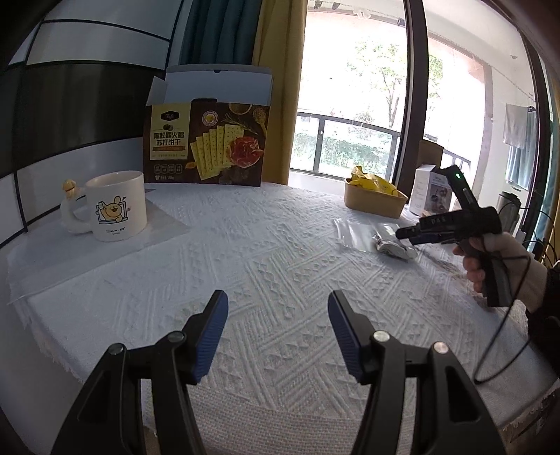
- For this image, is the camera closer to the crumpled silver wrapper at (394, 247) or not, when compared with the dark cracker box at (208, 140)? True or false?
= True
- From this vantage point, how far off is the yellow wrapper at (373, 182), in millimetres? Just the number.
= 469
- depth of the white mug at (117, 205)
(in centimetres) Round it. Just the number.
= 23
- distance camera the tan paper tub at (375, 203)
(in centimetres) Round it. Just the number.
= 47
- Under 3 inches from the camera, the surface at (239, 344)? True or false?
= False
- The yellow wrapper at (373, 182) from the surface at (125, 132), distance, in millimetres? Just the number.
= 710
